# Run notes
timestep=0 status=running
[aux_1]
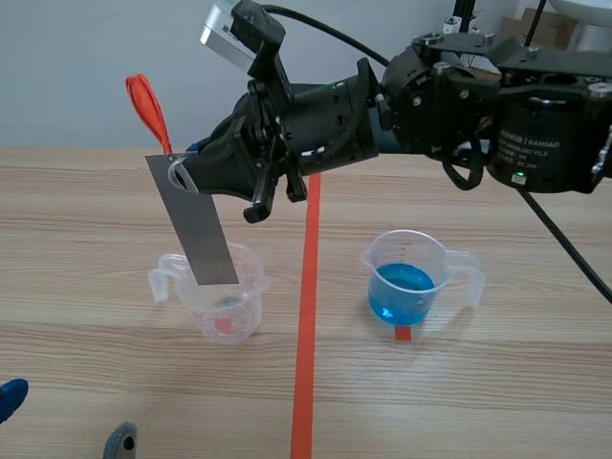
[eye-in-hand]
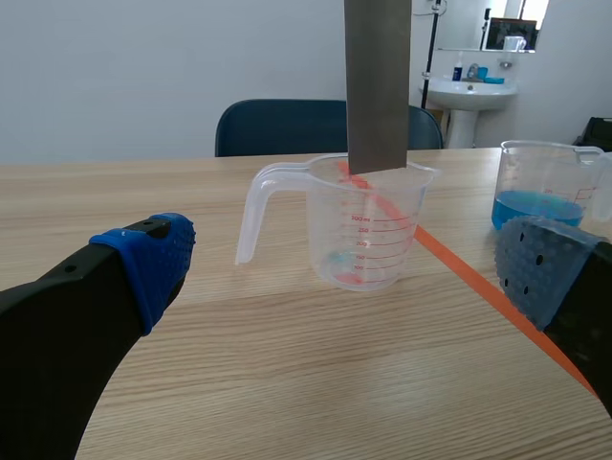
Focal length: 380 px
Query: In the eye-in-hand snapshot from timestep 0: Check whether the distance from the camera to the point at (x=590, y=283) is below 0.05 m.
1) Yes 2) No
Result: 2
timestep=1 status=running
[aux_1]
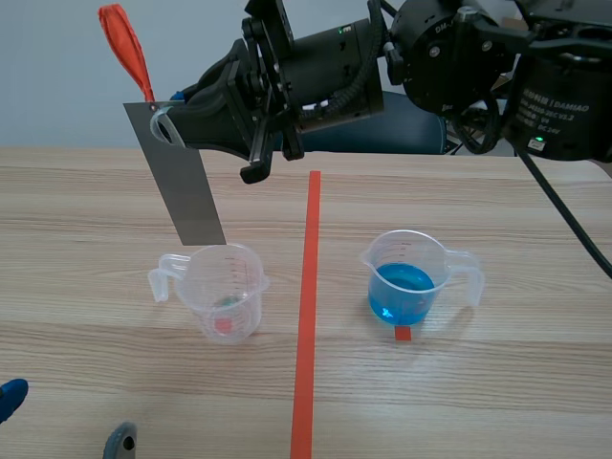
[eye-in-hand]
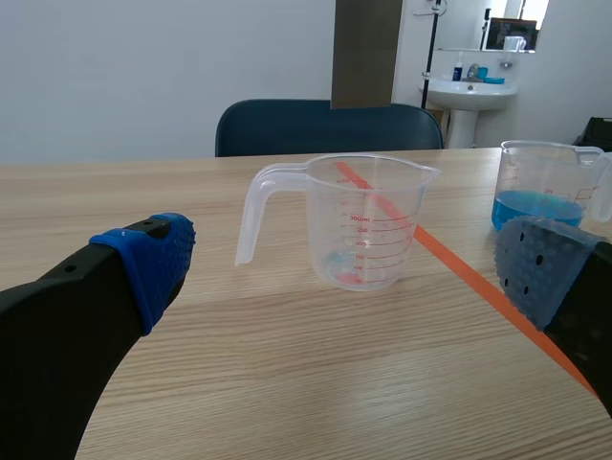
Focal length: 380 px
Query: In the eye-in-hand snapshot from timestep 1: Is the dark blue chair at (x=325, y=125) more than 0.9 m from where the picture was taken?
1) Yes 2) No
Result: 2
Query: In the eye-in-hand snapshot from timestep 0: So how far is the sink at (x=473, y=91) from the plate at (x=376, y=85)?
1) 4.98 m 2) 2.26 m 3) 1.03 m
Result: 2
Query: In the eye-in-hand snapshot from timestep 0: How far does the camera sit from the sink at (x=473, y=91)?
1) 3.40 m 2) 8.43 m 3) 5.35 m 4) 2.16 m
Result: 4
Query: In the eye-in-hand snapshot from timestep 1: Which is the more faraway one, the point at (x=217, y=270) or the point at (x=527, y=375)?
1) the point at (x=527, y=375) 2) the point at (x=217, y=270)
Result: 2
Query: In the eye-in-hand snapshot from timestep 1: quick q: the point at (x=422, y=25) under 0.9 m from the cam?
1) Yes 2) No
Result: 2
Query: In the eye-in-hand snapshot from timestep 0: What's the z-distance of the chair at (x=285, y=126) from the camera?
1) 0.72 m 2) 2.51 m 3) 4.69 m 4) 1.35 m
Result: 1
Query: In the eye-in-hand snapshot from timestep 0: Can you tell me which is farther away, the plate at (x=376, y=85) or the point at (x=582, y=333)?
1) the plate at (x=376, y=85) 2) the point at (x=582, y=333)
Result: 1
